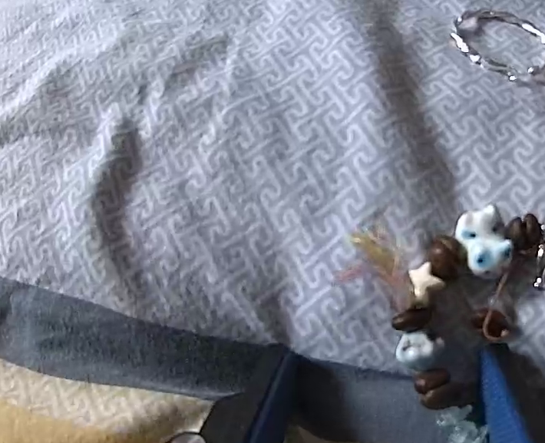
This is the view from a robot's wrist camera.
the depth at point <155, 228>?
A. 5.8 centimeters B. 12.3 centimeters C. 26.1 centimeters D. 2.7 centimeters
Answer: B. 12.3 centimeters
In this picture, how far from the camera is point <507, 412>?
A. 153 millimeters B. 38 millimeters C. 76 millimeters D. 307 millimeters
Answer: C. 76 millimeters
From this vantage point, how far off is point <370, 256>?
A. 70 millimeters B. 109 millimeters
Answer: B. 109 millimeters
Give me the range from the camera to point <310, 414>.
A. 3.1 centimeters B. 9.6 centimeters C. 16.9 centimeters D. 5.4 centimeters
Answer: B. 9.6 centimeters
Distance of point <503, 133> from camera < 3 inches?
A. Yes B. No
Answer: B. No
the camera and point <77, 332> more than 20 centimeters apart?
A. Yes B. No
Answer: B. No
